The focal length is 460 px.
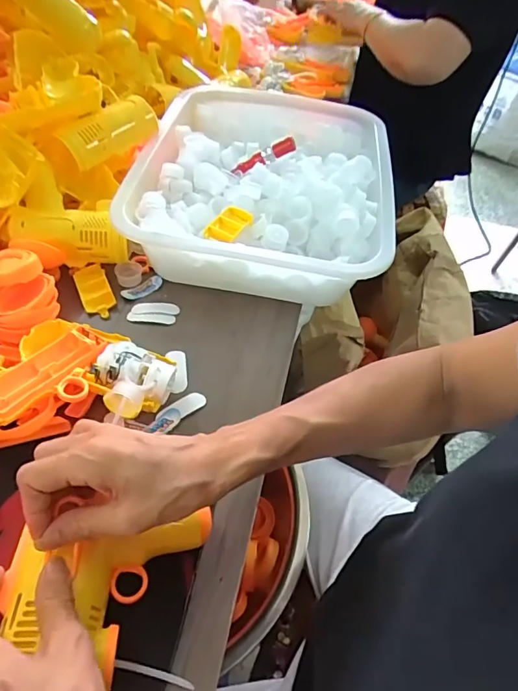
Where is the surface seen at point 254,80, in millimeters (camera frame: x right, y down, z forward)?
(-8, -522, 913)

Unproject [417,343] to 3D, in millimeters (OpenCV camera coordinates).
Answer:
(242, -3, 707)

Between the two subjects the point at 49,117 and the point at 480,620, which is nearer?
the point at 480,620

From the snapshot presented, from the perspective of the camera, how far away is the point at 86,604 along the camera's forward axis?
0.283 m

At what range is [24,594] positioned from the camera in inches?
10.88

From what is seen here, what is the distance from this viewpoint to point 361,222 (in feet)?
1.702

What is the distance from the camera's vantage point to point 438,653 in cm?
21.7

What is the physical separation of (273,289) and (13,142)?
1.046ft

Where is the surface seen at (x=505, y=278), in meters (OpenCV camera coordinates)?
(0.880, -0.239, 1.649)

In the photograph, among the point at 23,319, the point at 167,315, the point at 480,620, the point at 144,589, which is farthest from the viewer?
the point at 167,315

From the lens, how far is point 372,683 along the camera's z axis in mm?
260

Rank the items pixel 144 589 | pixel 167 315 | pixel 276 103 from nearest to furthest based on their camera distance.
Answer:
pixel 144 589, pixel 167 315, pixel 276 103

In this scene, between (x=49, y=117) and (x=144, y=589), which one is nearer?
(x=144, y=589)

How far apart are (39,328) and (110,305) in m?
0.091

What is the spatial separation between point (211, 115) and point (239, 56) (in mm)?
326

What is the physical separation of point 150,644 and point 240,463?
136 mm

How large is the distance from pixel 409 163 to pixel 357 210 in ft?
1.758

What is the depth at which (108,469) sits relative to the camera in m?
0.268

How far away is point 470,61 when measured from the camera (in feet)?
2.685

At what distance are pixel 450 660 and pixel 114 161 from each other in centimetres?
55.5

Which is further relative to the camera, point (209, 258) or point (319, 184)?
point (319, 184)

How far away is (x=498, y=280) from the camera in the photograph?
1.648 meters

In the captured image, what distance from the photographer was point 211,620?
32.6 centimetres
